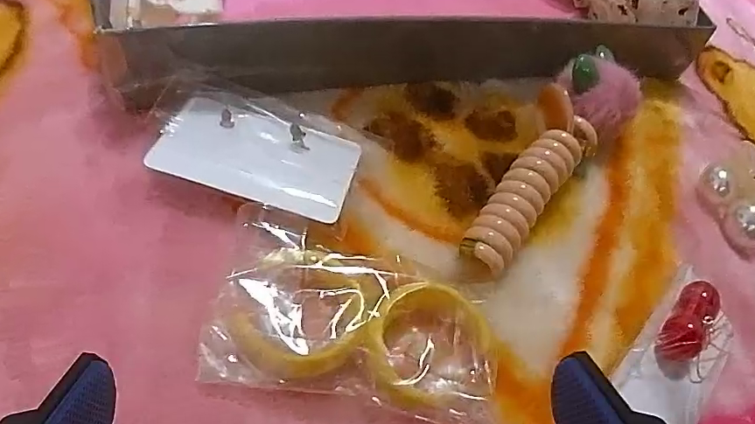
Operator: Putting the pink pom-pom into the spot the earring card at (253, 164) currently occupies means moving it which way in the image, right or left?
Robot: Left
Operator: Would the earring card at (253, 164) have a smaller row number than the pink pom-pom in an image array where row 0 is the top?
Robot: No
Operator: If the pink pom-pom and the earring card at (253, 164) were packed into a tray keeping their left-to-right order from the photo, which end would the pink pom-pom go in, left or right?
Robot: Right
